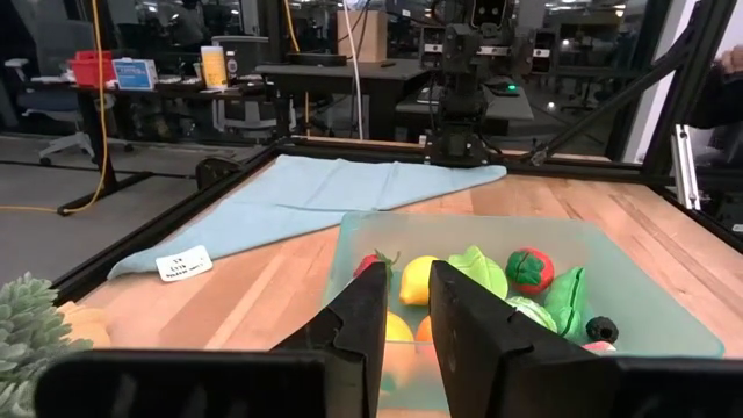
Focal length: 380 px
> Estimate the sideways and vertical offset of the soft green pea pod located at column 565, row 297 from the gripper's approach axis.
15.3 centimetres right, 12.2 centimetres down
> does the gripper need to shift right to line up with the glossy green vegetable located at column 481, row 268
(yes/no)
Yes
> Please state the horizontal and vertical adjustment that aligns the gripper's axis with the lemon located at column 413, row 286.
2.4 centimetres right, 12.1 centimetres down
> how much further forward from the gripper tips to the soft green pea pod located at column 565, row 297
18.0 centimetres
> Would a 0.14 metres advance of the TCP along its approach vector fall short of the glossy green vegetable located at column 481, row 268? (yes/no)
Yes
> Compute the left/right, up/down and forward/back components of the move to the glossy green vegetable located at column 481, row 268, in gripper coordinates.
8.7 centimetres right, 11.1 centimetres down, 21.3 centimetres forward
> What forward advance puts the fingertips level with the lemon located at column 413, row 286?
19.7 centimetres
